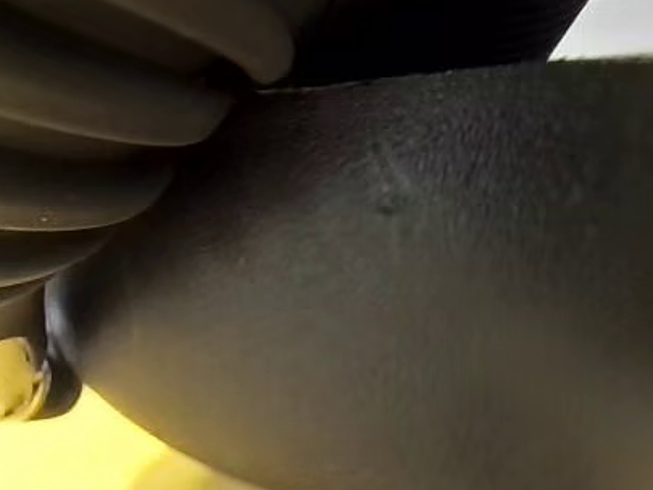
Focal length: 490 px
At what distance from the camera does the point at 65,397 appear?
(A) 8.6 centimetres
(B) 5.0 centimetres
(A) 8.6 centimetres
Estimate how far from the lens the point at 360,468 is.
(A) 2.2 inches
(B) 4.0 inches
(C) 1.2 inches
(A) 2.2 inches
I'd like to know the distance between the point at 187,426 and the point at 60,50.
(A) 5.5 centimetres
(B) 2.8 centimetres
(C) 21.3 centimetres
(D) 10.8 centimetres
(A) 5.5 centimetres
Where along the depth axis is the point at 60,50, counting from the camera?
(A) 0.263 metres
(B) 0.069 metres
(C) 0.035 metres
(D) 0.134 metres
(C) 0.035 metres
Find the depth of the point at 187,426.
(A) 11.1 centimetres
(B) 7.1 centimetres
(B) 7.1 centimetres
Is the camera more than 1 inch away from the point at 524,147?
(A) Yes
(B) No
(A) Yes
